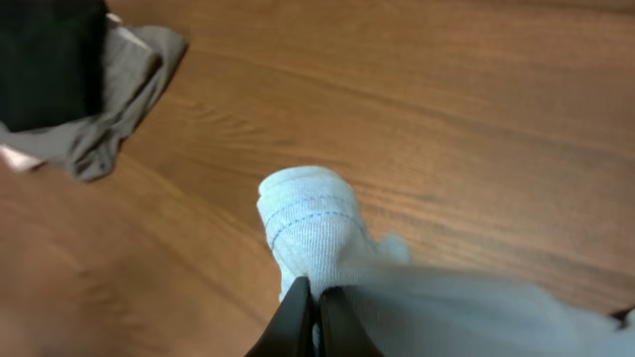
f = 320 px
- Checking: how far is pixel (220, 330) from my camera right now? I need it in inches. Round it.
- 14 in.
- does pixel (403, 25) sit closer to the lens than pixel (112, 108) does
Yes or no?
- Yes.
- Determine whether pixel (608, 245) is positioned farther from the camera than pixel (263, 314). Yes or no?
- No.
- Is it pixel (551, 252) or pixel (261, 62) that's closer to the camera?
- Pixel (551, 252).
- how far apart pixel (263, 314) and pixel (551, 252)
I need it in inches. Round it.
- 11 in.
